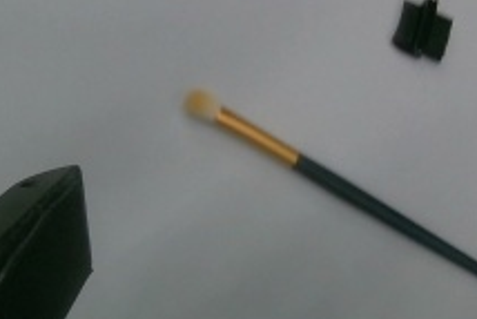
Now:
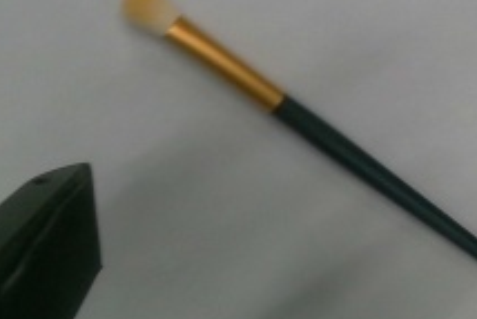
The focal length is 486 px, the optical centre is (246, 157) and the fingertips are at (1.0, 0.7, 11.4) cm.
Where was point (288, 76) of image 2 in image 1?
[299, 142]
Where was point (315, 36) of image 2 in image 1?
[315, 113]
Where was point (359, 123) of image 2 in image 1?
[358, 173]
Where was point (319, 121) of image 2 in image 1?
[328, 171]
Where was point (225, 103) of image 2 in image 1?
[258, 164]
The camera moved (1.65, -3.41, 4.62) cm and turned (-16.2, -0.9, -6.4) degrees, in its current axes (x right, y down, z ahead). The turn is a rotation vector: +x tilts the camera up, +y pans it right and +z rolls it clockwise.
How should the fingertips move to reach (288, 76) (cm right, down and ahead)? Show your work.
In image 1: (299, 142)
Lens distortion: small
Without the rotation = (299, 142) rotated by (16.2, 0.9, 6.4) degrees = (319, 6)
Disparity in y = 6 − 76 = -70 px
Pixels from centre = 6 − 157 = -151 px
Depth = (focal length × move down − pixels from centre × move ahead) ÷ disparity = (486 × (-3.41) − (-151) × 4.62) ÷ (-70) = (-1657.26 − (-697.62)) ÷ (-70) = -959.64 ÷ (-70) = 13.7 cm
Right of the camera = (x − centre x) × depth ÷ focal length = (288 − 246) × 13.7 ÷ 486 = 1.2 cm
Down from the camera = (y − centre y) × depth ÷ focal length = (76 − 157) × 13.7 ÷ 486 = -2.3 cm
From the fingertips = (right, down, depth) − fingertips = (1.2, -2.3, 13.7) − (1.0, 0.7, 11.4) = (0.2, -3.0, 2.3) cm
Is that point where the fingertips would close? no
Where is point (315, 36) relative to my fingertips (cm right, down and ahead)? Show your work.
In image 1: (315, 113)
Lens distortion: small
Without the rotation = (315, 113) rotated by (16.2, 0.9, 6.4) degrees = (341, -24)
Disparity in y = -24 − 36 = -60 px
Pixels from centre = -24 − 157 = -181 px
Depth = (focal length × move down − pixels from centre × move ahead) ÷ disparity = (486 × (-3.41) − (-181) × 4.62) ÷ (-60) = (-1657.26 − (-836.22)) ÷ (-60) = -821.04 ÷ (-60) = 13.7 cm
Right of the camera = (x − centre x) × depth ÷ focal length = (315 − 246) × 13.7 ÷ 486 = 1.9 cm
Down from the camera = (y − centre y) × depth ÷ focal length = (36 − 157) × 13.7 ÷ 486 = -3.4 cm
From the fingertips = (right, down, depth) − fingertips = (1.9, -3.4, 13.7) − (1.0, 0.7, 11.4) = (0.9, -4.1, 2.3) cm
Is that point where the fingertips would close? no
